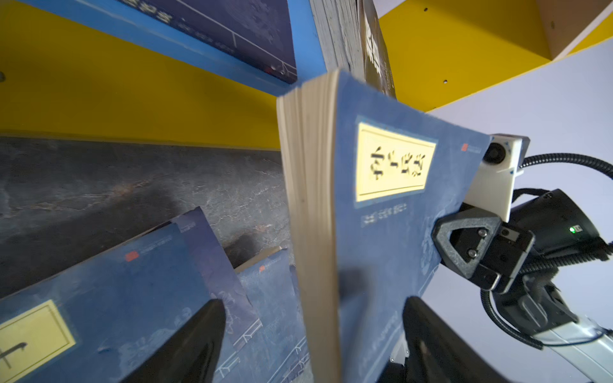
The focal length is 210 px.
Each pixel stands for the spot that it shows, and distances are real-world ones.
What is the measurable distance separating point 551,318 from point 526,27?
1.254 feet

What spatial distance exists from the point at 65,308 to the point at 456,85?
52.1cm

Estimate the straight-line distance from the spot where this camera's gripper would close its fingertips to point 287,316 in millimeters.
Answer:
201

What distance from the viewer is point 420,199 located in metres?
0.136

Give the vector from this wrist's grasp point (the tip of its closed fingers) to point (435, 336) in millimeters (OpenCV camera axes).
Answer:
(42, -5, -23)

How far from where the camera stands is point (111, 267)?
0.143m

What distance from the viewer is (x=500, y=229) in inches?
8.37

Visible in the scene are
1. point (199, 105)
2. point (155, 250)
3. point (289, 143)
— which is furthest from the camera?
point (199, 105)

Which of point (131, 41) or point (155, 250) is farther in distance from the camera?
point (155, 250)

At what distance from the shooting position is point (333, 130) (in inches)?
2.73

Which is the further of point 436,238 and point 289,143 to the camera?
point 436,238

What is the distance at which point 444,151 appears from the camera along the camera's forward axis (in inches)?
5.55

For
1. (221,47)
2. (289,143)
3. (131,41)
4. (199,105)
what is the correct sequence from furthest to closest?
1. (199,105)
2. (221,47)
3. (131,41)
4. (289,143)

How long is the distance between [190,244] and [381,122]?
0.188 meters

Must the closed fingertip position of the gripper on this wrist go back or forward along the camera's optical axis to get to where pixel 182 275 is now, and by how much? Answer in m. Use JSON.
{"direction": "forward", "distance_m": 0.080}

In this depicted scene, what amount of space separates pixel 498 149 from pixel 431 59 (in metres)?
0.254

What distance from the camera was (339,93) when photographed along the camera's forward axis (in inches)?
2.66

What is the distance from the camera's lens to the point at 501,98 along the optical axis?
0.612 m

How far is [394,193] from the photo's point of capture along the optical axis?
10.8cm

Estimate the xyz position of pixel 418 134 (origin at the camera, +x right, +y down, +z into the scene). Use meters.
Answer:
(0.055, -0.026, 0.110)

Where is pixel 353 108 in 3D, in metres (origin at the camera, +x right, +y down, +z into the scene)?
(0.015, -0.026, 0.074)

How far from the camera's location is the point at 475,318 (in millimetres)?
651

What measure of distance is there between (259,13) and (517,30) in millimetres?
403

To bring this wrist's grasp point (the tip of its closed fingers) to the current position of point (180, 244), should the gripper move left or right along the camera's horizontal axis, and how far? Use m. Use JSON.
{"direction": "left", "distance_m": 0.107}

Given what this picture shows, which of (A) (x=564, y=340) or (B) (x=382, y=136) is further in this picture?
(A) (x=564, y=340)

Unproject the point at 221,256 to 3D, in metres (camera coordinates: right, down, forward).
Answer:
(-0.087, 0.061, 0.209)

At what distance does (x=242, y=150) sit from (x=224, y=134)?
0.039 meters
